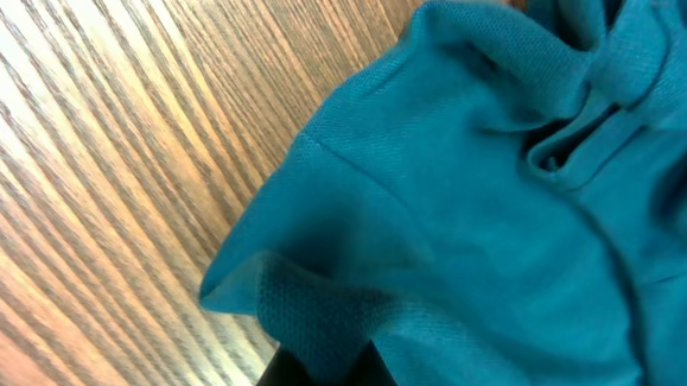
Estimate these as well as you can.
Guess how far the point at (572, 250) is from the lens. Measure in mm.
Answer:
The depth is 185 millimeters.
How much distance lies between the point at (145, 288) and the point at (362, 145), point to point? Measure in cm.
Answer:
They're about 9.3 centimeters apart.
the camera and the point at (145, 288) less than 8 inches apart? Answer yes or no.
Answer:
yes
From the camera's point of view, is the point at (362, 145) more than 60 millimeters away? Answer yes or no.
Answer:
yes
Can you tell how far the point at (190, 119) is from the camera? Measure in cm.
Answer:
The point at (190, 119) sits about 12.5 centimeters away.
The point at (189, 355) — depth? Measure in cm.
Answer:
14.9 centimeters or so.
